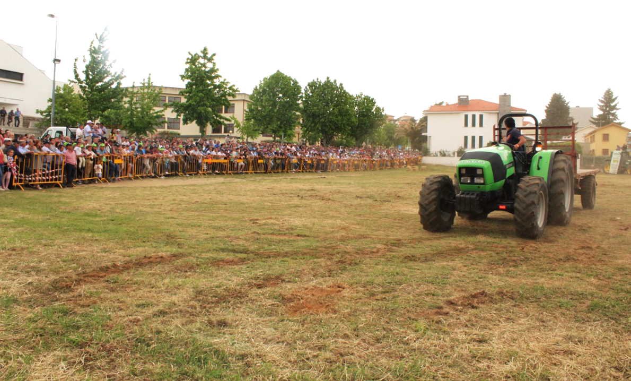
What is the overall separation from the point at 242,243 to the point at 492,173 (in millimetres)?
4296

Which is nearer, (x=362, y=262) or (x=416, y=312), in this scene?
(x=416, y=312)

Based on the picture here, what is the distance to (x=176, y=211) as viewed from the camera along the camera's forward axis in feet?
35.9

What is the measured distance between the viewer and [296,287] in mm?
5230

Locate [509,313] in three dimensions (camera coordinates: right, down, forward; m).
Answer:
(1.79, 1.13, 4.54)

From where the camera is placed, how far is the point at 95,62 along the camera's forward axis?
38500 mm

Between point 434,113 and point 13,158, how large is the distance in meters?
65.8

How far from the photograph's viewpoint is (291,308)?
4.56m

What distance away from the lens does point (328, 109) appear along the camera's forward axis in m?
59.1

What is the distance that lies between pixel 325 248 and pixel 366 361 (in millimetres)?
3860

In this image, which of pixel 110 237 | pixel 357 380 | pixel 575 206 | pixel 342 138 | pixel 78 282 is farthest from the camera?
pixel 342 138

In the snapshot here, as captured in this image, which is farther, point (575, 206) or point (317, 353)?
point (575, 206)

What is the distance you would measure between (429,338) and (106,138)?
2056 cm

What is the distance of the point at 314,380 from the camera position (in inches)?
127

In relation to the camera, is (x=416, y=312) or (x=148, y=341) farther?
(x=416, y=312)

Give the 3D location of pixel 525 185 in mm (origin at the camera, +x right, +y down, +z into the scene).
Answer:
(3456, -83, 8125)

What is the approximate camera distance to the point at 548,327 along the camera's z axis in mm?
4191

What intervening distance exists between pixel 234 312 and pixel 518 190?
5626 mm

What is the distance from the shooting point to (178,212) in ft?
35.6

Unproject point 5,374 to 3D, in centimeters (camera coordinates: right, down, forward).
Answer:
(-201, 119, 320)

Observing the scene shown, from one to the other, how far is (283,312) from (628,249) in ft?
20.1

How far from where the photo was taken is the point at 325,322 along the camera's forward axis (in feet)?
13.8

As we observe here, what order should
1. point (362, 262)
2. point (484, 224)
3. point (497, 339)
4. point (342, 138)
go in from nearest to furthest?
point (497, 339) → point (362, 262) → point (484, 224) → point (342, 138)
